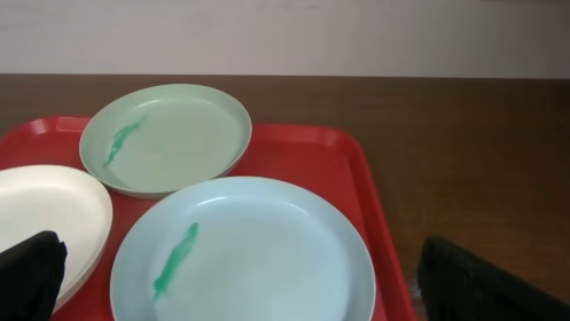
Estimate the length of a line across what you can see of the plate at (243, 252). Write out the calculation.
Actual size ≈ 18.7 cm
Opposite edges: (119, 249), (366, 249)
Apparent size = 366 − 119 = 247 px
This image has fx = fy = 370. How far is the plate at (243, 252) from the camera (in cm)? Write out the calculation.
Distance = focal length × actual size ÷ apparent size = 370 × 18.7 ÷ 247 = 28.0 cm
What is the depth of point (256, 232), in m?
0.314
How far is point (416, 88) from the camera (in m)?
0.572
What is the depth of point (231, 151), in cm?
40.4
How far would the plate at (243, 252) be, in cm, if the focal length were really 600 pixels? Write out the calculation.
Distance = focal length × actual size ÷ apparent size = 600 × 18.7 ÷ 247 = 45.4 cm
